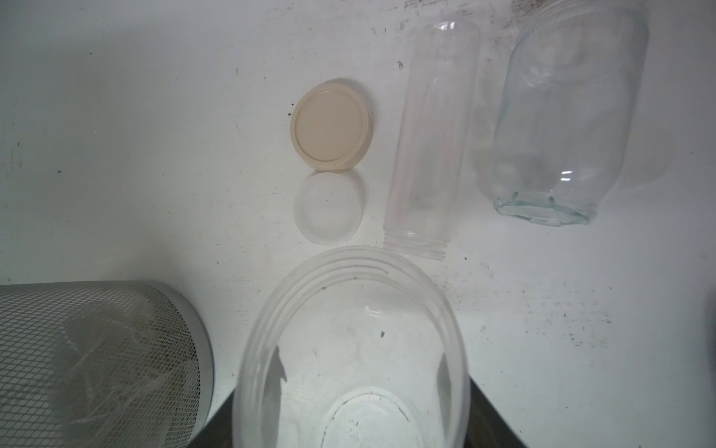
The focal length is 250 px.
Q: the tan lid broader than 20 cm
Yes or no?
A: no
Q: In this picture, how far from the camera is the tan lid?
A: About 25 cm.
